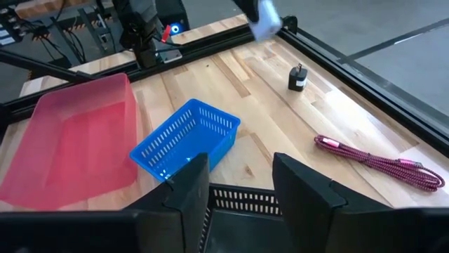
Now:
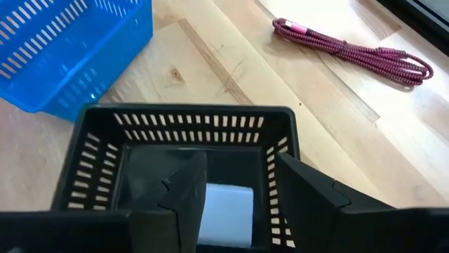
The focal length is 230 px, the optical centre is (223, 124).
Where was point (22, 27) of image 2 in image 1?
[165, 138]
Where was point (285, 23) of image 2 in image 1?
[323, 139]
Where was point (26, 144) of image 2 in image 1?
hidden
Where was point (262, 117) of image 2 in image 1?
hidden
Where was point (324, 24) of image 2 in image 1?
[354, 139]
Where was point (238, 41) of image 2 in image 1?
[290, 150]
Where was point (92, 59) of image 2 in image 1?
hidden
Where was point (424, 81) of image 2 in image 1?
[438, 188]
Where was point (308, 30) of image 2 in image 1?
[340, 145]
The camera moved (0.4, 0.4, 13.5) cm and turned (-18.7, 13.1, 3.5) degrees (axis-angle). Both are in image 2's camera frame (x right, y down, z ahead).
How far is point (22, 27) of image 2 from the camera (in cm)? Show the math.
Same point in image 1: (165, 138)
Lens distortion: small
Corrected for the turn = (165, 138) rotated by (18.7, -13.1, -3.5) degrees = (100, 65)
Parallax in x = 100 − 22 = 78 px
Pixels from centre = 100 − 223 = -123 px
Depth = (focal length × move right − pixels from centre × move ahead) ÷ parallax = (230 × 0.4 − (-123) × 13.5) ÷ 78 = (92 − (-1660.5)) ÷ 78 = 1752.5 ÷ 78 = 22.5 cm
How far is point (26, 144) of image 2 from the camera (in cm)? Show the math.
Same point in image 1: hidden, so can't triangulate
Estimated depth ≈ 20.7 cm
